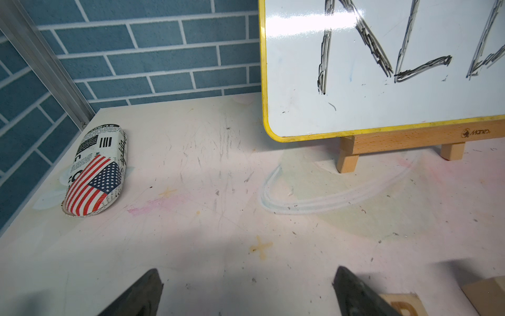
For the fingers to point straight at the wooden stand at pixel (449,135), how much horizontal and vertical travel is needed? A rough figure will do. Reply in plain English.
Answer: Relative to where the gripper currently aims, the wooden stand at pixel (449,135) lies 23 cm to the right and 3 cm up.
Should the end effector go left or right so it's aligned with the wooden block at pixel (451,153)? Reply in plain English.
Answer: The wooden block at pixel (451,153) is positioned to the gripper's right.
What's the depth to the wooden block at pixel (451,153)? A rough figure will do. Reply in plain English.
Answer: The wooden block at pixel (451,153) has a depth from the camera of 24 cm.
Would a 7 cm advance of the TCP along its approach vector fall short of the wooden stand at pixel (449,135)? (yes/no)
Answer: Yes.
